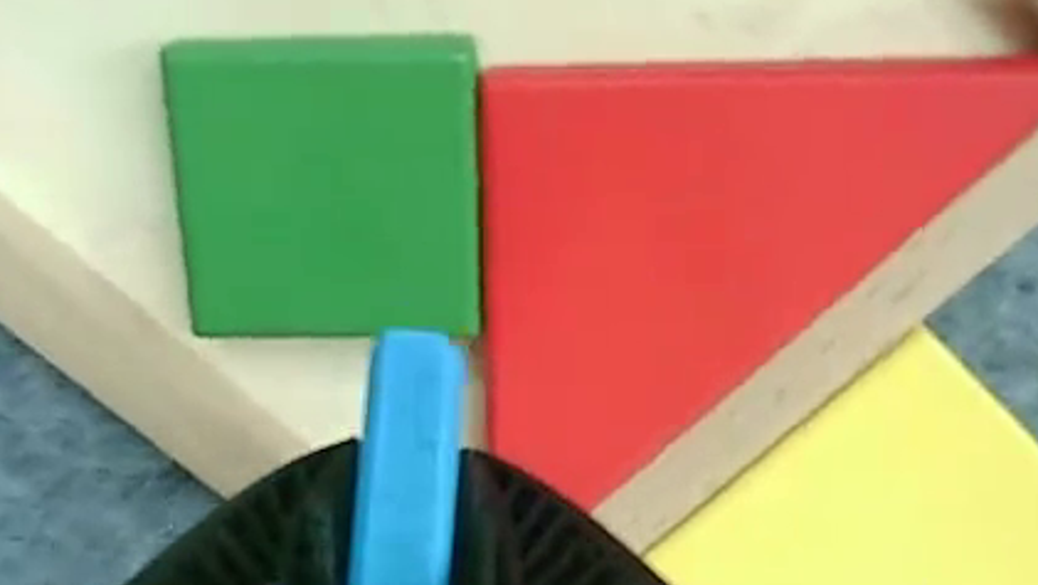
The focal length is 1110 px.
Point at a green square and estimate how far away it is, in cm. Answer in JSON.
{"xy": [326, 149], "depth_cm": 12.6}
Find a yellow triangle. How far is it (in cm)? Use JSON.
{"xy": [911, 526], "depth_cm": 14.3}
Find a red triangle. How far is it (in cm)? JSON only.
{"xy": [681, 211], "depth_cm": 12.9}
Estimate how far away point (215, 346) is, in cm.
14.5
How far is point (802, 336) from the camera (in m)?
0.135
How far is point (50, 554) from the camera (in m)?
0.157
